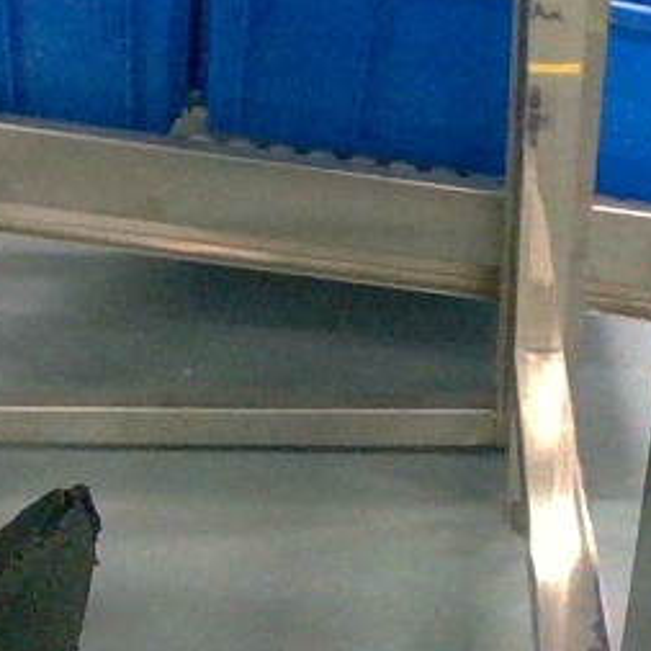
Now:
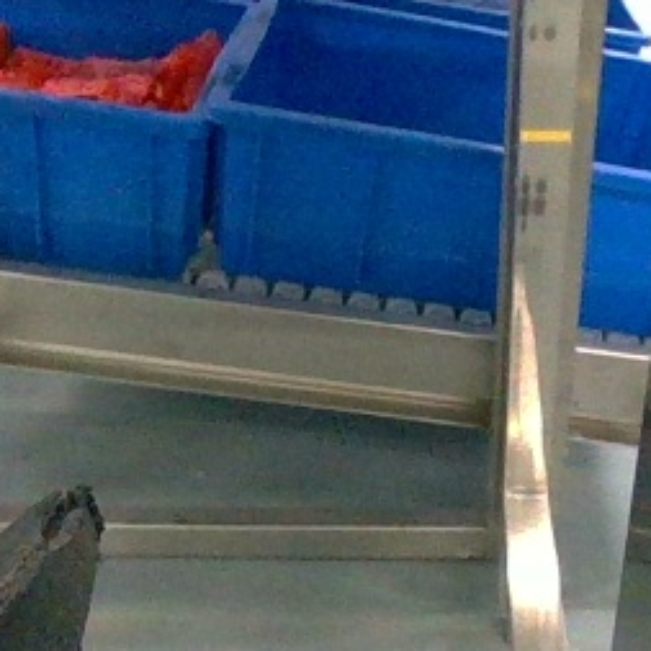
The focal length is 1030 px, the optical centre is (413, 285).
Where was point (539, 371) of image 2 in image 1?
[556, 210]
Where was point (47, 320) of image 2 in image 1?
[20, 176]
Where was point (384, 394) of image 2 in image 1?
[385, 262]
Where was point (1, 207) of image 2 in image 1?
out of view
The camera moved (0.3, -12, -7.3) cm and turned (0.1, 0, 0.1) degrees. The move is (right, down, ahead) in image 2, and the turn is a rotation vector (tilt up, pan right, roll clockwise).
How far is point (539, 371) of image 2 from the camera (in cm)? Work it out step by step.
Same point in image 1: (556, 210)
Lens distortion: small
Without the rotation = (556, 210) rotated by (-0.1, 0, -0.1) degrees = (556, 212)
Parallax in y = 212 − 371 = -159 px
Pixels from centre = 212 − 285 = -73 px
Depth = (focal length × move down − pixels from centre × move ahead) / parallax = (1030 × (-12) − (-73) × (-7.3)) / (-159) = (-12360 − 532.9) / (-159) = -12892.9 / (-159) = 81.1 cm
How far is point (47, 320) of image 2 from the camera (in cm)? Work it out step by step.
Same point in image 1: (20, 176)
Lens distortion: small
Without the rotation = (20, 176) rotated by (-0.1, 0, -0.1) degrees = (20, 179)
Parallax in y = 179 − 320 = -141 px
Pixels from centre = 179 − 285 = -106 px
Depth = (focal length × move down − pixels from centre × move ahead) / parallax = (1030 × (-12) − (-106) × (-7.3)) / (-141) = (-12360 − 773.8) / (-141) = -13133.8 / (-141) = 93.1 cm
